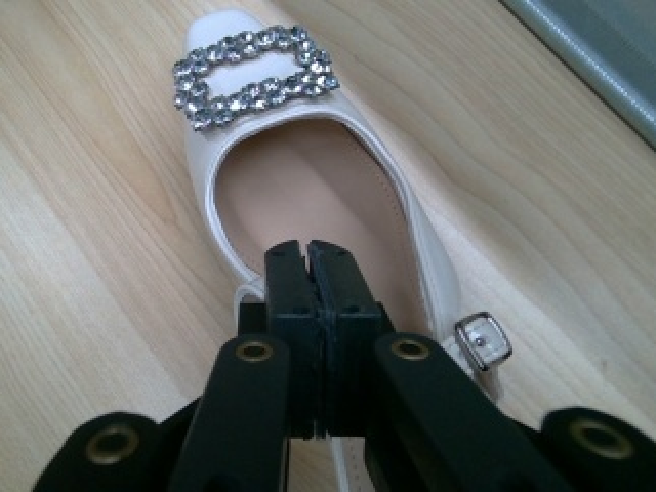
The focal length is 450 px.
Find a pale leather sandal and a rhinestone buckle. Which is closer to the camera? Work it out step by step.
Pale leather sandal: at (296, 173), depth ≈ 18.1 cm
Rhinestone buckle: at (210, 111), depth ≈ 15.2 cm
Compare the depths: 15.2 < 18.1
Answer: rhinestone buckle
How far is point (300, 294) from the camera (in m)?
0.085
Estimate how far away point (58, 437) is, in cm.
17.5
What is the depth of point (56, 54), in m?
0.209
